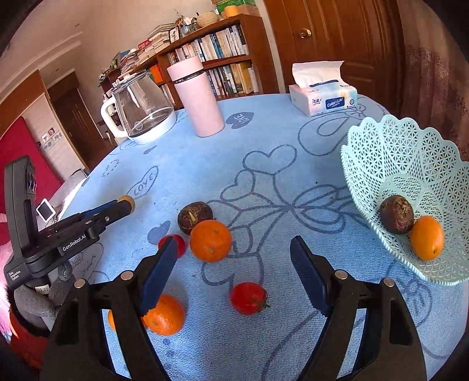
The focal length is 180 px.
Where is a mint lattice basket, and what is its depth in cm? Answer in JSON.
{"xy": [373, 164], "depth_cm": 16.8}
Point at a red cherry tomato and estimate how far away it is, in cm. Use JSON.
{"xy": [248, 298], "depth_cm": 11.5}
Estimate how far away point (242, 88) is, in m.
1.038
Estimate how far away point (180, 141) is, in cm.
36.9
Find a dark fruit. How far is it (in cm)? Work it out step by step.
Position in the image: (198, 212)
Edges: (179, 226), (208, 206)
Apparent size = √((208 − 179)² + (226 − 206)²) = 35 px
Physical size ≈ 3.9 cm
Distance = focal length × physical size / apparent size = 180 × 3.9 / 35 = 20.1 cm
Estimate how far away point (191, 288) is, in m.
0.151
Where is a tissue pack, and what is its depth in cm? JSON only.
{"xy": [319, 91], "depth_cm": 27.2}
